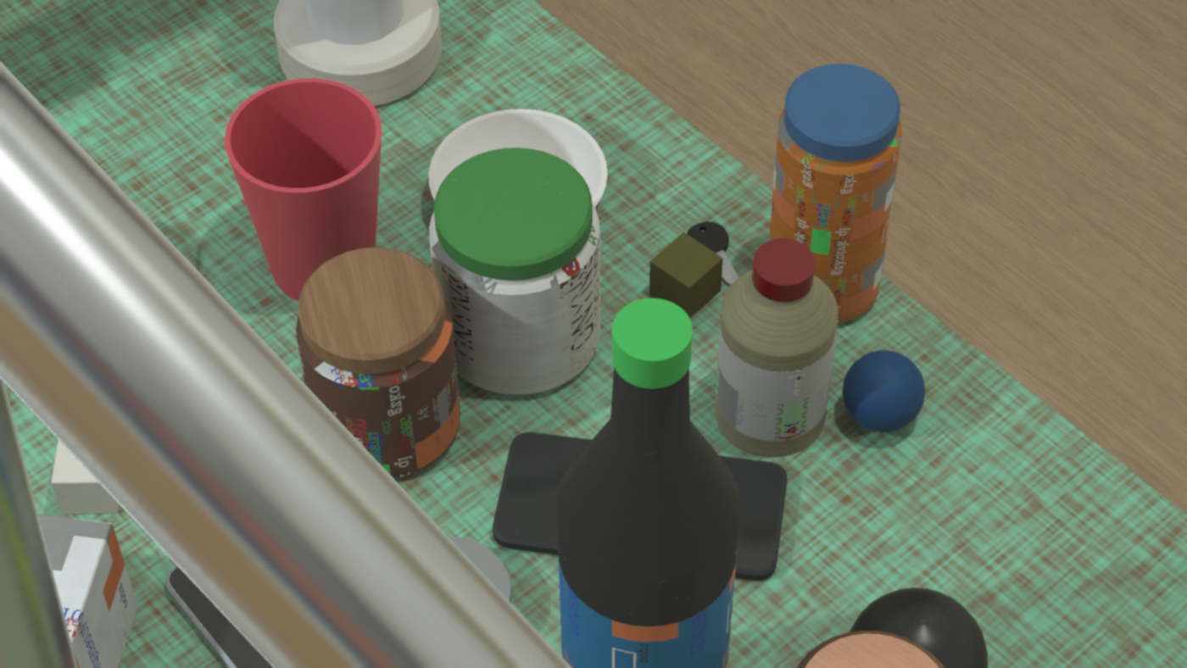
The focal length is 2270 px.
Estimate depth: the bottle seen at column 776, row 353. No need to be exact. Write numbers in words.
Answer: Four feet
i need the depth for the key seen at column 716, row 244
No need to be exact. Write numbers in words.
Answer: Four feet
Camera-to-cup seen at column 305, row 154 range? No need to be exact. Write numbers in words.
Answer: Four feet
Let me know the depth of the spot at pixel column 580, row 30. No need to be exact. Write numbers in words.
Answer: Nine feet
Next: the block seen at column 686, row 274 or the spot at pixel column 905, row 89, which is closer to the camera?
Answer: The block seen at column 686, row 274
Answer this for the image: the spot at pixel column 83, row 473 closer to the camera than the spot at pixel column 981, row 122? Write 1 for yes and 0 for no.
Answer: 1
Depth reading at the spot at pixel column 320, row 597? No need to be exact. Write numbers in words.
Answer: Two feet
